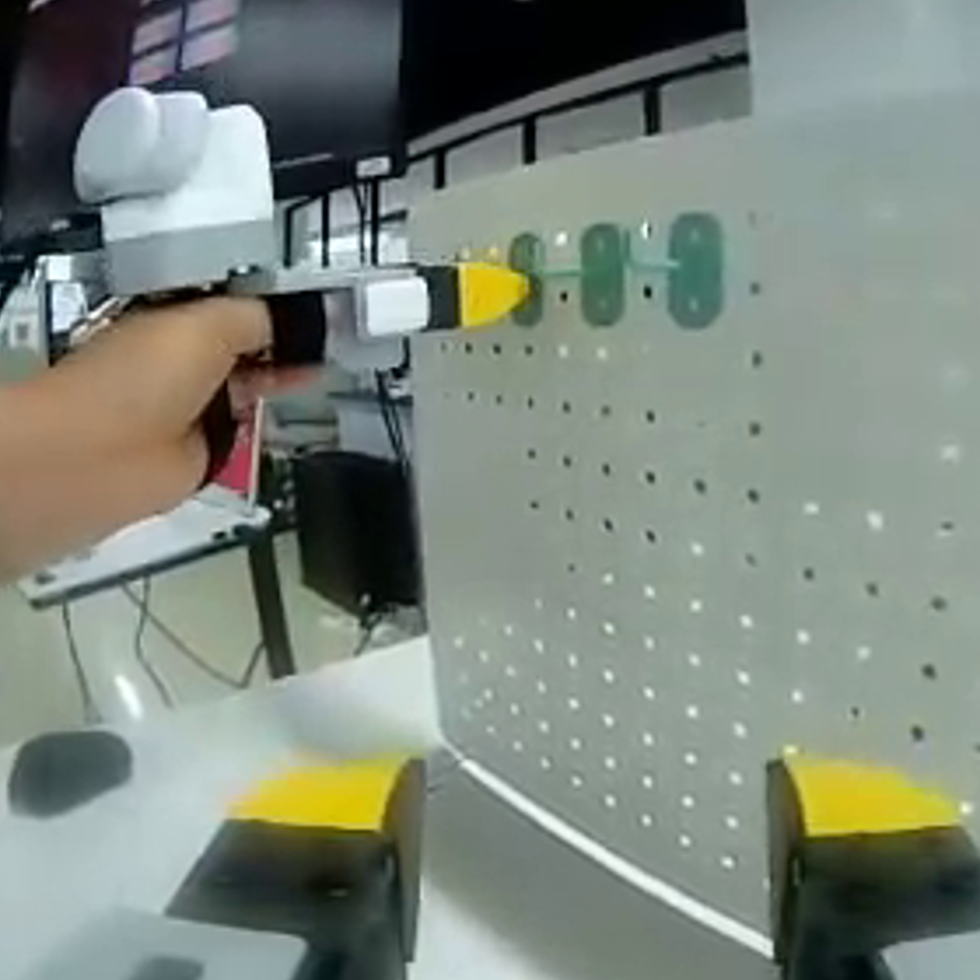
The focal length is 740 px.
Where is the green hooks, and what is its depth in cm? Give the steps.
Position in the image: (603, 274)
Edges: (616, 225), (616, 323)
Size in pixels = 323 - 225 = 98 px
Real size ~ 4.2 cm
Depth = focal length * real size / size in pixels = 740 * 4.2 / 98 = 31.7 cm
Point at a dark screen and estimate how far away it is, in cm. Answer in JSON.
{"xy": [225, 29], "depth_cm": 58.8}
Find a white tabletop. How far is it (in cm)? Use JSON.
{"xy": [540, 957], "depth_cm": 28.9}
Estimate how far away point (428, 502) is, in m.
0.445
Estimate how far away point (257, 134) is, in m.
0.239
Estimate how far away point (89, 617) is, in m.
2.420
